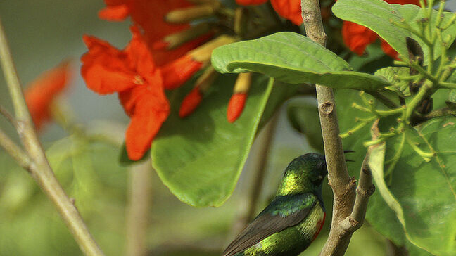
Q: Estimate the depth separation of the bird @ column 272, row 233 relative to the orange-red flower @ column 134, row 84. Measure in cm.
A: 7.5 centimetres.
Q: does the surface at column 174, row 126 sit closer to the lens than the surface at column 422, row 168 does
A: No.
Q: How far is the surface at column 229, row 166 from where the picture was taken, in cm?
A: 47.7 centimetres.
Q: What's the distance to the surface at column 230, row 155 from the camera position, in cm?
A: 48.2 centimetres.
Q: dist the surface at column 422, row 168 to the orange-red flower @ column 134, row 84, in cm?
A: 14.1 centimetres.
